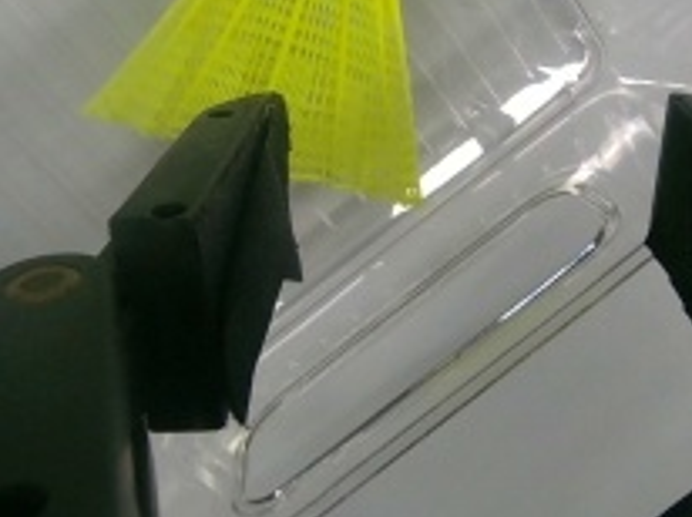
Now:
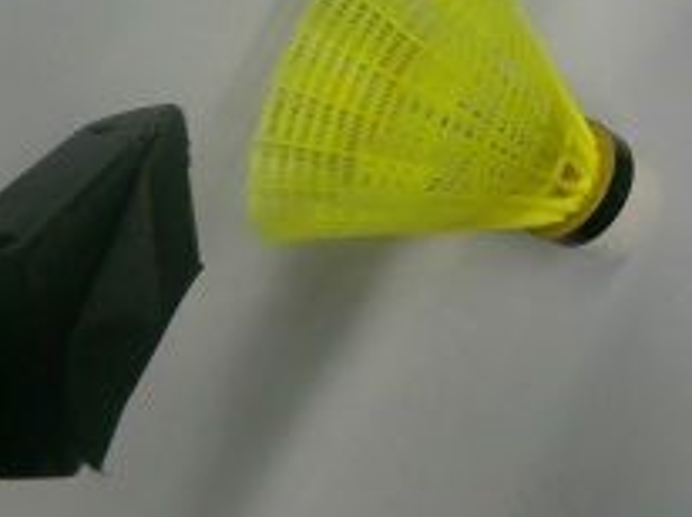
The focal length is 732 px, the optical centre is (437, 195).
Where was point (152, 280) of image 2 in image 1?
on the gripper
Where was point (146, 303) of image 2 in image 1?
on the gripper
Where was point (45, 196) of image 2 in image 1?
on the gripper
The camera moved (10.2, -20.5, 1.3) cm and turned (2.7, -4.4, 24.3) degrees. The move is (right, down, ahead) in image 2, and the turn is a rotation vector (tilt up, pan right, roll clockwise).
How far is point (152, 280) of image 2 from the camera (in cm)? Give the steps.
In image 1: it moves with the camera, so can't triangulate
Estimated depth ≈ 9.1 cm
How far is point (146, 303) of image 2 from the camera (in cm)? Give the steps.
In image 1: it moves with the camera, so can't triangulate
Estimated depth ≈ 8.9 cm
